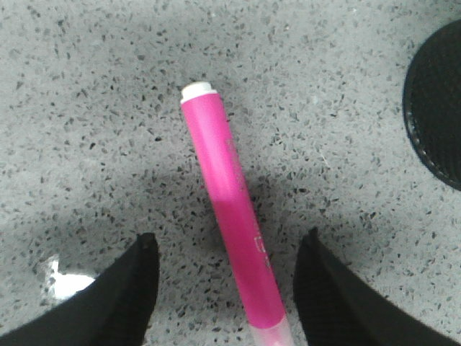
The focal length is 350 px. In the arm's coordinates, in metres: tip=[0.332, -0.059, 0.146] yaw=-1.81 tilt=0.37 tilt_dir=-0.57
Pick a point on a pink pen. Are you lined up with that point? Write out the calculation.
Pink pen: pixel (235, 216)
Going straight down, the gripper lands at: (221, 242)
Error right in the image ≈ 0.003 m
Error up in the image ≈ 0.011 m
Image right, in the arm's axes = (cos(yaw), sin(yaw)) = (cos(-1.81), sin(-1.81)) = (-0.237, -0.972)
Image up, in the arm's axes = (-sin(yaw), cos(yaw)) = (0.972, -0.237)
Move = error right · image right + error up · image up = 0.003 · (-0.237, -0.972) + 0.011 · (0.972, -0.237) = (0.010, -0.006) m
New position = tip + move = (0.332, -0.059) + (0.010, -0.006) = (0.342, -0.065) m
Length of the move = √(0.010² + (-0.006)²) = 0.012 m
Lined up (within 0.02 m)? 0.012 < 0.02, so yes
